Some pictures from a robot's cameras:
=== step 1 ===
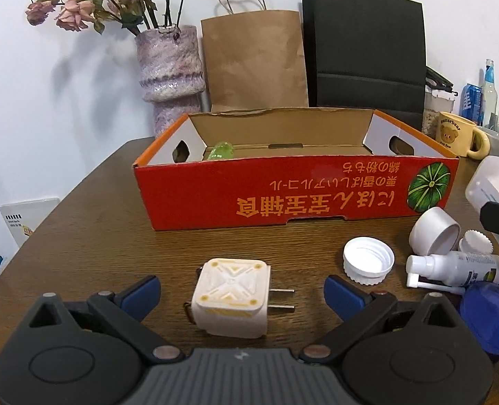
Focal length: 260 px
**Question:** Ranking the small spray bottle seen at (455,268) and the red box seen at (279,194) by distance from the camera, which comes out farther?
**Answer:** The red box.

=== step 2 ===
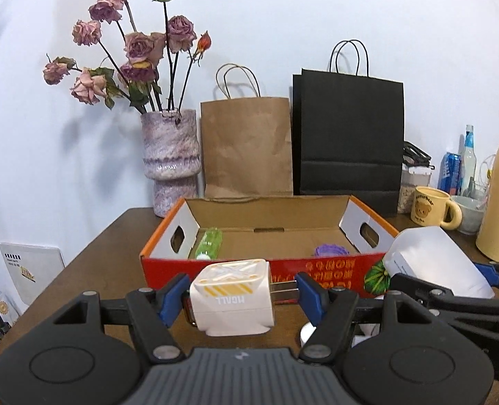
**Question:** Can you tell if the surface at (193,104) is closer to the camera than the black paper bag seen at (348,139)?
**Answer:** No.

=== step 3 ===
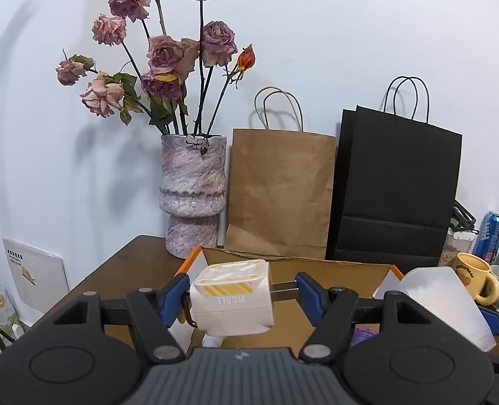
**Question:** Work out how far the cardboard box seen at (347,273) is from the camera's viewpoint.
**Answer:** 38.8cm.

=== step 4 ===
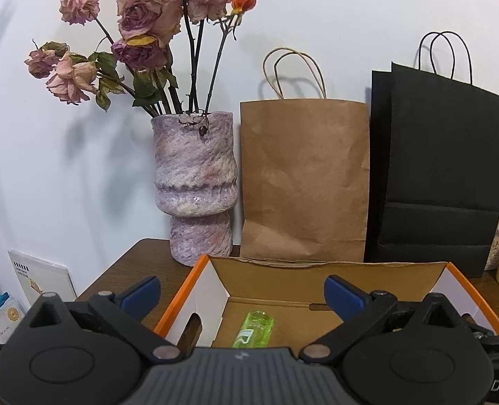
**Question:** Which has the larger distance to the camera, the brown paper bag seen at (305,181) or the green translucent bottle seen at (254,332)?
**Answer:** The brown paper bag.

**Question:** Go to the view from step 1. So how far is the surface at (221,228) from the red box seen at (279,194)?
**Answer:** 6.5cm.

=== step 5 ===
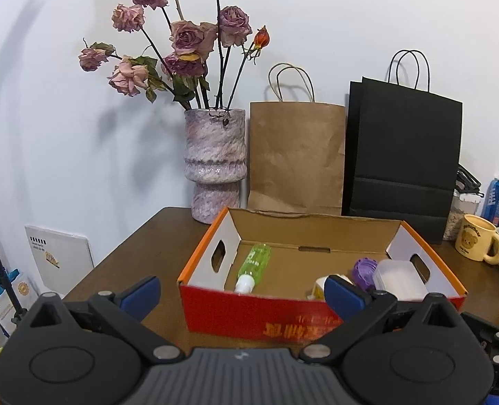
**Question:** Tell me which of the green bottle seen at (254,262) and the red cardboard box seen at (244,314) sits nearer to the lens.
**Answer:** The red cardboard box.

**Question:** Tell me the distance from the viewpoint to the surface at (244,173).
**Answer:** 53.2cm.

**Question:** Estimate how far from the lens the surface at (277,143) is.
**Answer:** 53.0cm.

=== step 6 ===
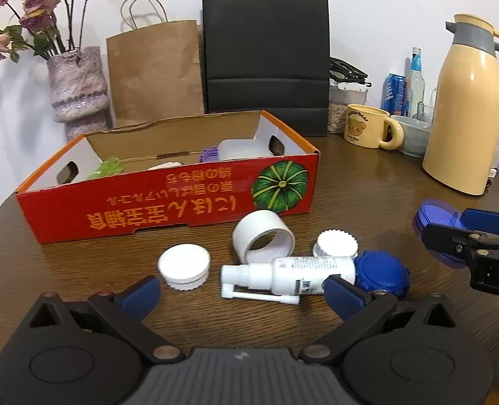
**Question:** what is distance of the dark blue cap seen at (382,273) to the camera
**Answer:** 17.6cm.

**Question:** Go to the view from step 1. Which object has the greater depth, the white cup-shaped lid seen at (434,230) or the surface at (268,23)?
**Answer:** The surface at (268,23).

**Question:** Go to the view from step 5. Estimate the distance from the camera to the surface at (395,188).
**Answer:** 46.3cm.

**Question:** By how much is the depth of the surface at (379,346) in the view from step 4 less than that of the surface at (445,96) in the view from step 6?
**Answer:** 25.3cm.

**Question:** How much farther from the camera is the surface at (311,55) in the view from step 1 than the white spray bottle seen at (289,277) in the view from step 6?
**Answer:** 26.8cm.

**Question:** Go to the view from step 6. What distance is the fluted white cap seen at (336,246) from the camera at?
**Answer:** 20.8cm.

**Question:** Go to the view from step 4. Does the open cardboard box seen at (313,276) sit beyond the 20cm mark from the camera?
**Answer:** Yes.

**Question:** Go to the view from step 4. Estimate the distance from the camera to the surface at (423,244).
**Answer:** 33.0cm.

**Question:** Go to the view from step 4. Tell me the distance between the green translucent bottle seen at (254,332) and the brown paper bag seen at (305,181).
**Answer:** 23.3cm.

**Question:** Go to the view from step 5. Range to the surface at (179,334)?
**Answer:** 25.6cm.

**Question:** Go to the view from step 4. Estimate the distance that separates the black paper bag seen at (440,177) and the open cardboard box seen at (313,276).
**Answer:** 24.2cm.

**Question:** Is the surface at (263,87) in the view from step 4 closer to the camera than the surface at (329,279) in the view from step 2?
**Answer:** No.

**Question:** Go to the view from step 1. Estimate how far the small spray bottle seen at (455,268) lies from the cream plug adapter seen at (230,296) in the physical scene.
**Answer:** 16.5cm.

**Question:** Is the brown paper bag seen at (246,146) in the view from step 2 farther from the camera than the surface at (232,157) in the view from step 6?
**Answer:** Yes.

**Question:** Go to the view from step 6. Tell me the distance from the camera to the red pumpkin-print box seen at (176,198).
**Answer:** 23.5cm.

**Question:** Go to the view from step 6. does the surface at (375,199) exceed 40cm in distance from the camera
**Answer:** No.

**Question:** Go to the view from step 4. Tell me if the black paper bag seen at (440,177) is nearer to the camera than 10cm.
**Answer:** No.

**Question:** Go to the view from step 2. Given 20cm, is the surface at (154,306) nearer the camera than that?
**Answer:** Yes.

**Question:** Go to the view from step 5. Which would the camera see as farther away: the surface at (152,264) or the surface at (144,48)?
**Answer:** The surface at (144,48).

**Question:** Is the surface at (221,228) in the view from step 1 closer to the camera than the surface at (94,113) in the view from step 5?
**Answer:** Yes.

